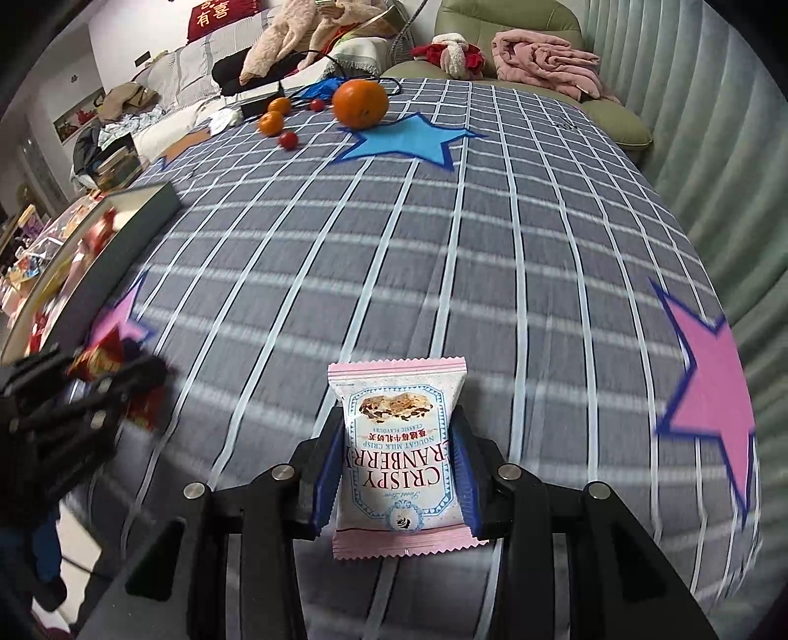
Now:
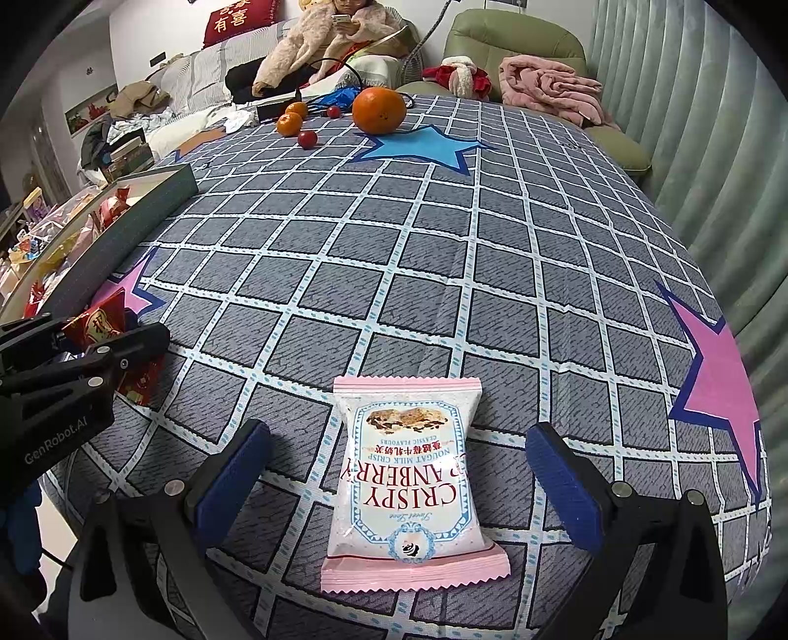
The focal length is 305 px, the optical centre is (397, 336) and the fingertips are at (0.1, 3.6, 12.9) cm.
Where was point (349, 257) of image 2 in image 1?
[327, 279]
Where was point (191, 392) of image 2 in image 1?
[190, 417]
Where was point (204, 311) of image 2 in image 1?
[195, 338]
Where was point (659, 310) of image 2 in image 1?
[653, 314]
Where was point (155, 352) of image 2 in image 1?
[154, 382]
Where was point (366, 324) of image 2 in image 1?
[344, 351]
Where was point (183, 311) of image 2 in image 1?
[176, 340]
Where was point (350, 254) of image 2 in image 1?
[328, 275]
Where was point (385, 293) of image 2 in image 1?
[360, 320]
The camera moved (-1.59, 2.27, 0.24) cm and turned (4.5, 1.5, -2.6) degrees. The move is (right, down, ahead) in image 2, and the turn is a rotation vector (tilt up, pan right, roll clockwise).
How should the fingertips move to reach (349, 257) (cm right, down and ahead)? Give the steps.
In image 1: (327, 279)
Lens distortion: small
With the camera's turn undone = (327, 279) rotated by (-4.5, -1.5, 2.6) degrees = (322, 300)
Parallax in y = 300 - 257 = 43 px
Pixels from centre = 300 - 336 = -36 px
Depth = (focal length × move down - pixels from centre × move ahead) / parallax = (305 × 2.27 - (-36) × 0.24) / 43 = (692.35 - (-8.64)) / 43 = 700.99 / 43 = 16.3 cm
Right of the camera ≈ -2.7 cm
Down from the camera ≈ -4.3 cm
Offset = (right, down, depth) - fingertips = (-2.7, -4.3, 16.3) - (0.1, 3.6, 12.9) = (-2.8, -7.9, 3.4) cm
Would the fingertips close on that exact spot? no
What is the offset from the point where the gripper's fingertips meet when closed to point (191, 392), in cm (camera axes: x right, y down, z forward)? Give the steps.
In image 1: (190, 417)
Lens distortion: too large to triangulate
Depth by eye ≈ 11.8 cm
Right of the camera ≈ -9.7 cm
Down from the camera ≈ 2.6 cm
Offset = (right, down, depth) - fingertips = (-9.7, 2.6, 11.8) - (0.1, 3.6, 12.9) = (-9.8, -1.0, -1.1) cm
Would the fingertips close on that exact spot? no
